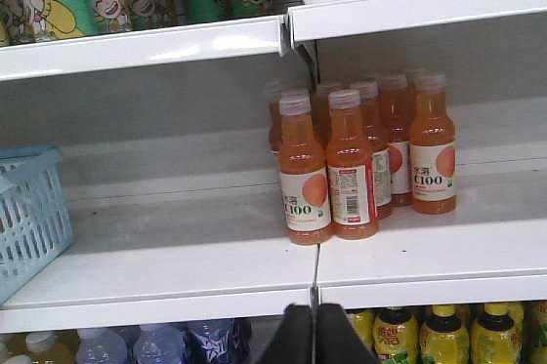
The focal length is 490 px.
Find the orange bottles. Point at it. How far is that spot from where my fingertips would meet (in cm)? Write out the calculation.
Where the fingertips would meet: pixel (311, 341), depth ≈ 12.0 cm
Orange bottles: pixel (338, 161), depth ≈ 63.1 cm
Forward = object depth − fingertip depth = 63.1 − 12.0 = 51.1 cm
Right of the fingertips ≈ 3.5 cm
Down from the fingertips ≈ -10.6 cm
Distance = √(forward² + right² + down²) = √(51.1² + 3.5² + (-10.6)²) = 52.3 cm
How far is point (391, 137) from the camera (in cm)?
71.3
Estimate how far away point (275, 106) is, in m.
0.724
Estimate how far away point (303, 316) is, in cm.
10.8
